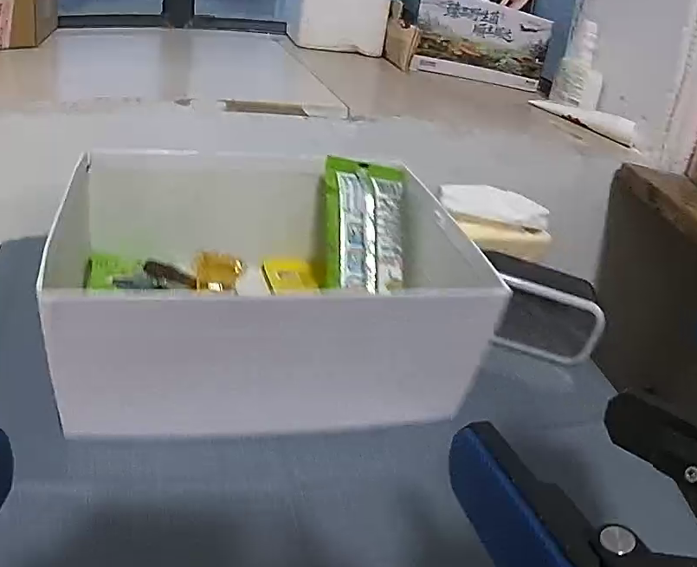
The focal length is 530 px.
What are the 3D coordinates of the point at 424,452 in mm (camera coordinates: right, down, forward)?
(57, 119, 364)

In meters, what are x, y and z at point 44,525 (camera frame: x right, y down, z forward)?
(-0.166, 0.142, 0.245)

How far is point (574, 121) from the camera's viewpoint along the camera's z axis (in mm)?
838

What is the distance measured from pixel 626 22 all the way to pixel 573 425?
2.393 ft

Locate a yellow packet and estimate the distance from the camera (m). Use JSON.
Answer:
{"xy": [290, 276], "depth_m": 0.484}

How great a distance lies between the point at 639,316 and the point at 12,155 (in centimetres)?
112.6

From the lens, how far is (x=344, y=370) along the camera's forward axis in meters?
0.328

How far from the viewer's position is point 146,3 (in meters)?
0.911

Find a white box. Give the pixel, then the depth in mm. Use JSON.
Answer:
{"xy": [271, 357], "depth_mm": 304}

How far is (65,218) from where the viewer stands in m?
0.320

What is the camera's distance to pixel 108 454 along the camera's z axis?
0.300 metres

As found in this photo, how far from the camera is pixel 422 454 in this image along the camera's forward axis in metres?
0.362

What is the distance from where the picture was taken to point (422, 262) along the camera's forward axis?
0.447 meters

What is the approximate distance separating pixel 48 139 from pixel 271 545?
459 millimetres

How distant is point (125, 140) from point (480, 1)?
68.1 cm

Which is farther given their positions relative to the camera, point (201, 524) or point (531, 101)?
point (531, 101)

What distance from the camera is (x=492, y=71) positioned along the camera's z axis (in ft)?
3.066

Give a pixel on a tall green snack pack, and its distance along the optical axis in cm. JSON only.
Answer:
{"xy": [366, 227], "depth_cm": 44.1}

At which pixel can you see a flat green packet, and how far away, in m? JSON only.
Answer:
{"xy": [106, 272], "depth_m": 0.422}

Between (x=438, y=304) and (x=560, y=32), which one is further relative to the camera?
(x=560, y=32)

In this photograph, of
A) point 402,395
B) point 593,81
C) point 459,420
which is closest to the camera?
point 402,395
